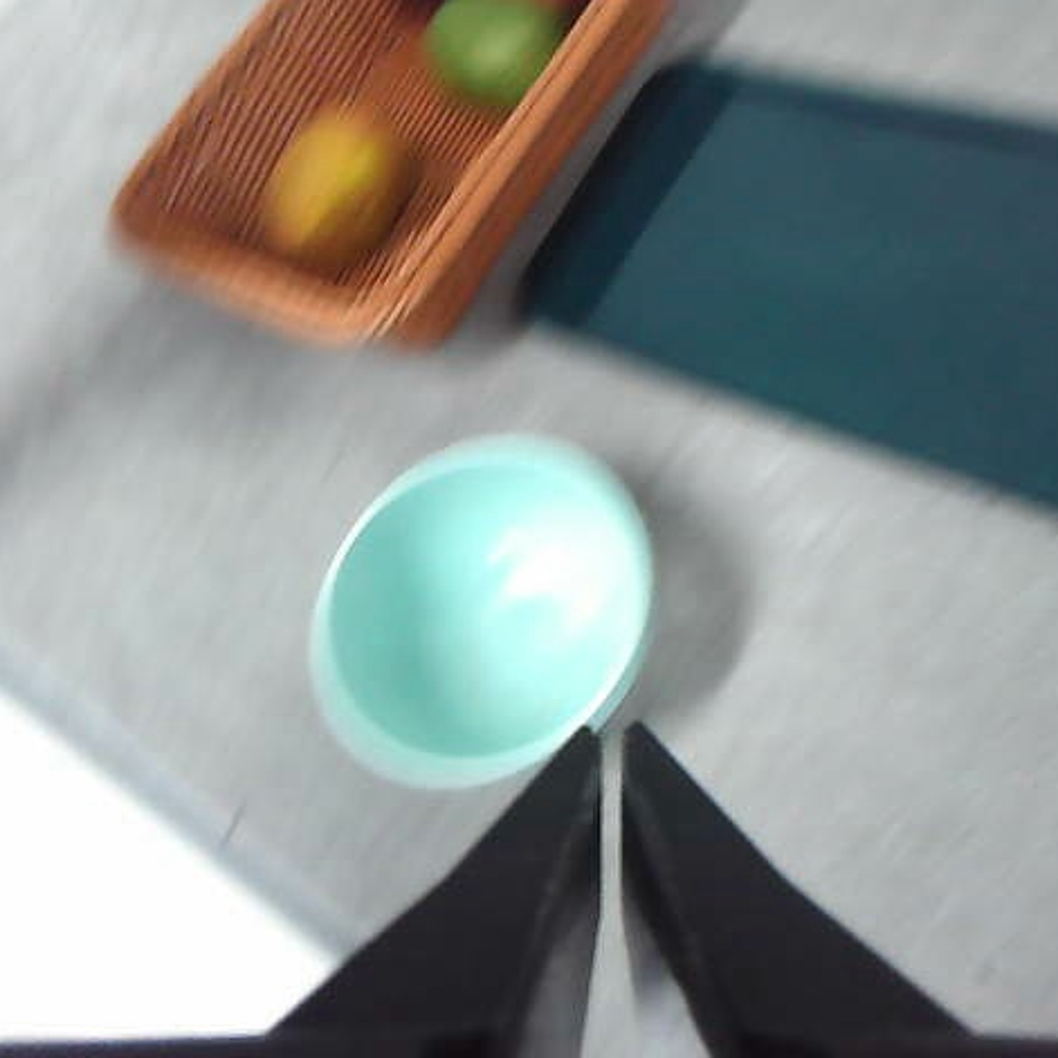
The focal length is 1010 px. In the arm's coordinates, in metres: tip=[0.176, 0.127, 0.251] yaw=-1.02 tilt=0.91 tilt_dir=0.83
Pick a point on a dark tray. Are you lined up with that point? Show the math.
Dark tray: pixel (904, 275)
Where the gripper would land if it went straight down: (854, 946)
Gap right in the picture: about 0.048 m
Gap up in the picture: about 0.244 m
Picture right, in the arm's axes = (cos(yaw), sin(yaw)) = (cos(-1.02), sin(-1.02)) = (0.523, -0.852)
Picture up, in the arm's axes = (-sin(yaw), cos(yaw)) = (0.852, 0.523)
Move = gap right * picture right + gap up * picture up = 0.048 * (0.523, -0.852) + 0.244 * (0.852, 0.523) = (0.233, 0.087) m
New position = tip + move = (0.176, 0.127) + (0.233, 0.087) = (0.409, 0.214) m
Length of the move = sqrt(0.233^2 + 0.087^2) = 0.249 m
Lined up (within 0.02 m)? 0.249 >= 0.02, so no
